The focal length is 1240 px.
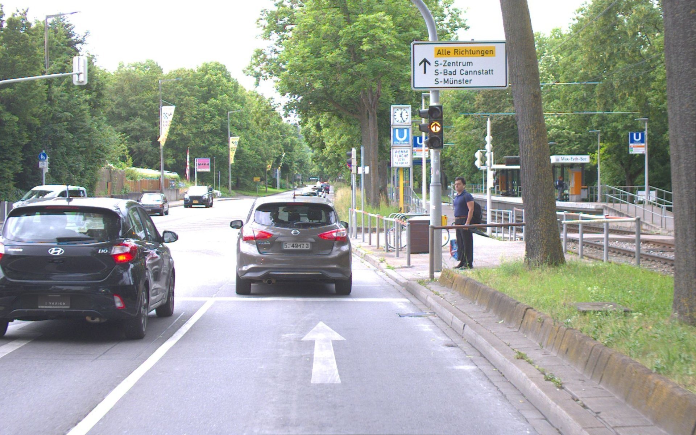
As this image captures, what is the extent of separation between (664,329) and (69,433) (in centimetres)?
511

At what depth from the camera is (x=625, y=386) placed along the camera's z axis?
8419mm

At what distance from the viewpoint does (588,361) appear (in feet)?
31.4

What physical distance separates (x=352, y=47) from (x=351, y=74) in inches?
47.3

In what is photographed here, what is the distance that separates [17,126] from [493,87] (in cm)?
3935

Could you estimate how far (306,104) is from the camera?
5996 cm

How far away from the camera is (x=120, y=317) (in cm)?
1246

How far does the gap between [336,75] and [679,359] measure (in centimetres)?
4554

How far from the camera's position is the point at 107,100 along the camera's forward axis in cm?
7446

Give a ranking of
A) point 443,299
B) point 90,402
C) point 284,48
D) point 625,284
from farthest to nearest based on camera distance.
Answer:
1. point 284,48
2. point 443,299
3. point 625,284
4. point 90,402

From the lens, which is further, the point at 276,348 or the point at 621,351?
the point at 276,348

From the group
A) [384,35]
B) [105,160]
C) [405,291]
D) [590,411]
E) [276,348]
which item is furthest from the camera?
[105,160]

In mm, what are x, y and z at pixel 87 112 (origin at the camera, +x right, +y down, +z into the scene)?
(-14517, -5650, 69919)

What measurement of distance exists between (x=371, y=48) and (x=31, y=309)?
35.8m

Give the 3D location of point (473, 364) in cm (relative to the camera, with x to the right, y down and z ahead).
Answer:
(116, 136, 1127)

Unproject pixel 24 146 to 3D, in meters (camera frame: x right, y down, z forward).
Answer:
(-15.51, -3.17, 60.06)

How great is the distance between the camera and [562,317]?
11139 mm

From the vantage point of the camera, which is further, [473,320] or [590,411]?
[473,320]

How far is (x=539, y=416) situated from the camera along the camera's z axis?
865cm

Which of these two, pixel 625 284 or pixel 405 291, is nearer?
pixel 625 284

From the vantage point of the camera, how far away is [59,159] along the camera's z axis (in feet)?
197

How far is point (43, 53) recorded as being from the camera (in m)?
59.8

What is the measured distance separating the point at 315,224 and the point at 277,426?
9950 millimetres
